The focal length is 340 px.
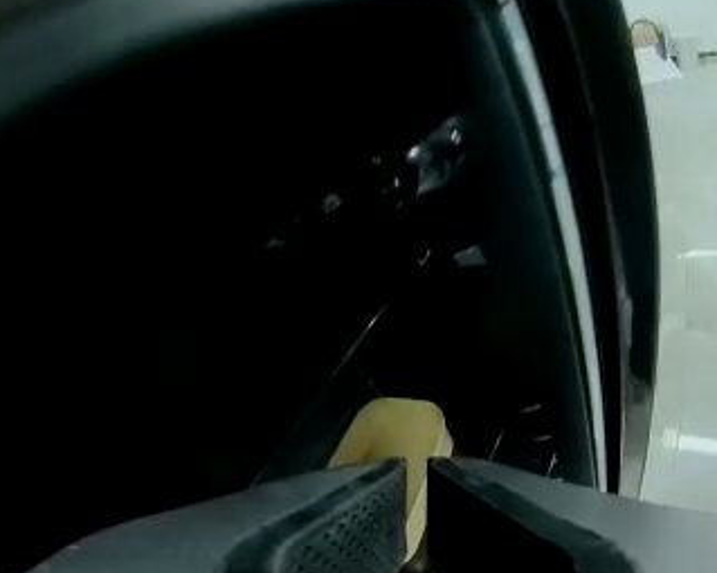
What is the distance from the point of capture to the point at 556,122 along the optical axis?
0.157m

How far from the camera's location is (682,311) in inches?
34.23

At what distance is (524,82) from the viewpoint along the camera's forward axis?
147 mm

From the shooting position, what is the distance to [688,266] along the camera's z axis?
966mm

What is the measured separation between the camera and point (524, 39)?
0.443 feet

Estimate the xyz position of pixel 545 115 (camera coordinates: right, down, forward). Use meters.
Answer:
(0.098, -0.095, 0.155)

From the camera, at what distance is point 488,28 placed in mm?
134

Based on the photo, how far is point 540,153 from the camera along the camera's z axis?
0.166 meters

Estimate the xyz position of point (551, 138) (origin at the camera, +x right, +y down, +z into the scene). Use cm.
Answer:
(10.5, -8.5, 16.1)

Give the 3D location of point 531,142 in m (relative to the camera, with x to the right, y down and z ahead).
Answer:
(0.093, -0.081, 0.163)

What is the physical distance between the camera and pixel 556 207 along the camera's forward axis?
181mm

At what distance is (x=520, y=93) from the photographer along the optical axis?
0.150 metres
